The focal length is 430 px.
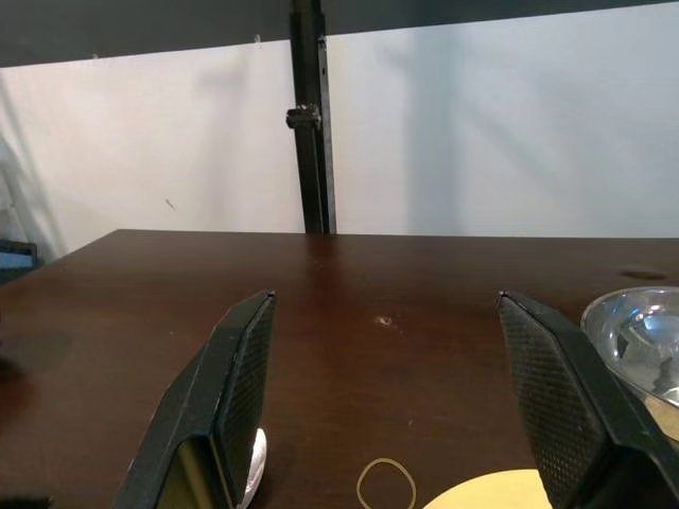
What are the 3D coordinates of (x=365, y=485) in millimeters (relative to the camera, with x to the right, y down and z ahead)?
(16, 146, 264)

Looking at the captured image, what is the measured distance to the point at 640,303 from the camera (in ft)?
1.058

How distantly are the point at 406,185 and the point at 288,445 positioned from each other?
0.590 meters

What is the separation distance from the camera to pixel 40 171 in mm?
1064

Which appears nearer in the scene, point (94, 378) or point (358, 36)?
point (94, 378)

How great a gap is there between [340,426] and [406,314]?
0.166 meters

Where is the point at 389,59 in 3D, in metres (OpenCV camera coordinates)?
(0.086, -0.321, 0.732)

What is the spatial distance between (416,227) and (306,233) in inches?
9.11

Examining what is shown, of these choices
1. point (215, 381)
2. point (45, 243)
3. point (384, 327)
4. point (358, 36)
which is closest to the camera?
point (215, 381)

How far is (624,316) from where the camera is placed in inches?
12.57

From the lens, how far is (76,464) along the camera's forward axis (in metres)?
0.301

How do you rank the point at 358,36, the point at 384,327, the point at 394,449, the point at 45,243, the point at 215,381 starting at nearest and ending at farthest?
the point at 215,381
the point at 394,449
the point at 384,327
the point at 358,36
the point at 45,243

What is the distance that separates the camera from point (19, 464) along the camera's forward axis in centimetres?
30.4

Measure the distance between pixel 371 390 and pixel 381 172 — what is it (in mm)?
531

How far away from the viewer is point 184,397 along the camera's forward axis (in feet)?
0.235

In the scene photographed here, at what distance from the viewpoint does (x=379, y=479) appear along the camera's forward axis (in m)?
0.268

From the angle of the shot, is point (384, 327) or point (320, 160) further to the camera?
point (320, 160)

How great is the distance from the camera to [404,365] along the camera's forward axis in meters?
0.373

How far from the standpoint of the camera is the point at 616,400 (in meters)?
0.069

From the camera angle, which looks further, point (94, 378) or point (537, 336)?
point (94, 378)

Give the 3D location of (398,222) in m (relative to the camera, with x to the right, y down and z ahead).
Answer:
(0.114, -0.051, 0.838)

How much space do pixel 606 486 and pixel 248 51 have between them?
0.834 m

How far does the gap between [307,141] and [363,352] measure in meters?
0.429
